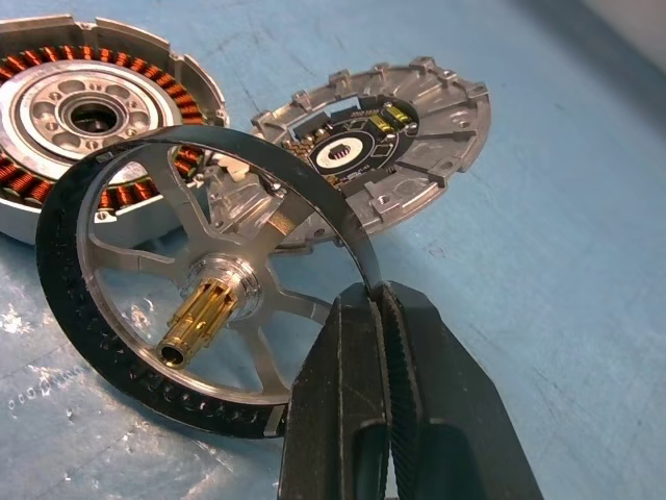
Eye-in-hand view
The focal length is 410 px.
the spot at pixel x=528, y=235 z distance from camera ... 9.7 inches.
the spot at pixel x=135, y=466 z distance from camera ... 5.2 inches.
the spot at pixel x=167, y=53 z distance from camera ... 6.9 inches.
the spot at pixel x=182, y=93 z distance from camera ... 6.9 inches.
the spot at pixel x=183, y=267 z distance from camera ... 4.5 inches.
